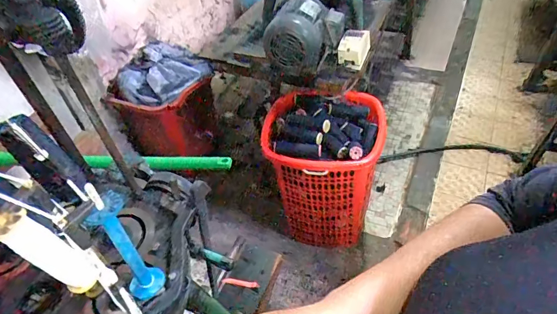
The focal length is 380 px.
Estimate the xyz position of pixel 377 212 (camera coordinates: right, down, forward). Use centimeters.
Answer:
(41.2, 23.3, 161.0)

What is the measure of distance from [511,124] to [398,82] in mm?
563

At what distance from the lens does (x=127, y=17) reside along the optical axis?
5.067 ft

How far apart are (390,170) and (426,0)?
3.671 feet

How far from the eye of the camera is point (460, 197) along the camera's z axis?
156.2cm

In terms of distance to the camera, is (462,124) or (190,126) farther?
(462,124)

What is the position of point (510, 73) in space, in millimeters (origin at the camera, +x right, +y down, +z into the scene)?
(1141, -411, 1896)

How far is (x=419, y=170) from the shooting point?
1712 millimetres

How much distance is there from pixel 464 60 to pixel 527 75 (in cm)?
29.3

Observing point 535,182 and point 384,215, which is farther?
point 384,215

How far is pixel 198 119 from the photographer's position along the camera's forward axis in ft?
5.355

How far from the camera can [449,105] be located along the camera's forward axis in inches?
76.24

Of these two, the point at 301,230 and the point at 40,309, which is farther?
the point at 301,230

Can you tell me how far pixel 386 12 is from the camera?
1567 mm

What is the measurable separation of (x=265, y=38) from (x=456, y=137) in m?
1.103

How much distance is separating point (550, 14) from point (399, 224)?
3.500 ft

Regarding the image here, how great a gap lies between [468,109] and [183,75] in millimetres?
1318

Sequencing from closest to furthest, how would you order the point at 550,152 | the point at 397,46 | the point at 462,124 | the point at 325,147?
the point at 325,147
the point at 550,152
the point at 462,124
the point at 397,46

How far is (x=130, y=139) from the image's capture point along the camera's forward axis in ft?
5.495

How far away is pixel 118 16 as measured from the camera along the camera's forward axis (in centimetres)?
149.1

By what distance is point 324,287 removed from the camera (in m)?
1.412

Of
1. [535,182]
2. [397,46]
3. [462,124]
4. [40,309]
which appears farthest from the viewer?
[397,46]

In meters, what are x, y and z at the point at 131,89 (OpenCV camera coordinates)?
(-0.575, -0.262, 1.502)
